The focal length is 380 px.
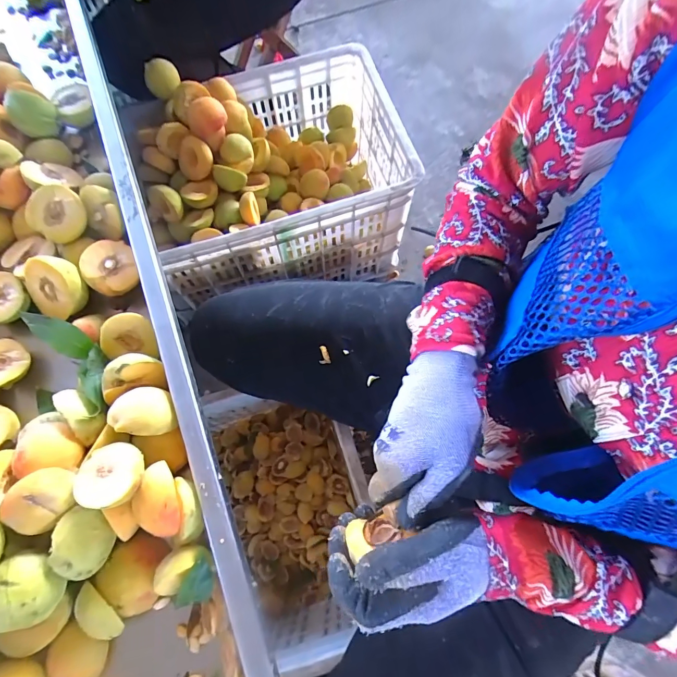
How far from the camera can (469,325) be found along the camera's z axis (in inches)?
11.80

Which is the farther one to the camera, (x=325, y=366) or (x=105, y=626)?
(x=325, y=366)

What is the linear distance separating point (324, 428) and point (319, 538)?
0.531ft

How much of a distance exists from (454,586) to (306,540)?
0.37 meters

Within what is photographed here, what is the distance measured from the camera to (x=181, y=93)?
1.993 feet

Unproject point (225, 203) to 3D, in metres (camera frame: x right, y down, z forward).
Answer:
(-0.199, -0.232, 0.664)

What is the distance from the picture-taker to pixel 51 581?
0.29 metres

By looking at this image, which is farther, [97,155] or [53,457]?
[97,155]

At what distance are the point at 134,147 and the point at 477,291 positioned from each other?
632mm

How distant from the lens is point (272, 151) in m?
0.75

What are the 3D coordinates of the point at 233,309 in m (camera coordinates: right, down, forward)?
(-0.134, -0.036, 0.476)

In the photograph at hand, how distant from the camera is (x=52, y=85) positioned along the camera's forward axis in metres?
0.54

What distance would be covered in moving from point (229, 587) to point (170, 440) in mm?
142

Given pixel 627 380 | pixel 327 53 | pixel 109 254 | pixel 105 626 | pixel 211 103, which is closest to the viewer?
pixel 627 380

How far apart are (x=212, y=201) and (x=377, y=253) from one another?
321 millimetres

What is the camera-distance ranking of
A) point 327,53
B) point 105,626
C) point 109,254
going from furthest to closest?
point 327,53, point 109,254, point 105,626

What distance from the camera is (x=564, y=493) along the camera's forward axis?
0.31 metres

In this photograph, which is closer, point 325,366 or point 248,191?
point 325,366

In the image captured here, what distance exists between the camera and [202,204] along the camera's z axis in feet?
2.10

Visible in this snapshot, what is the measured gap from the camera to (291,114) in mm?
759

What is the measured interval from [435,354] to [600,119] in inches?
6.96

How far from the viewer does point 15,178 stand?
432mm

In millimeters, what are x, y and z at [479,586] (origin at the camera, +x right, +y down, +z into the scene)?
(94, 167, 251)
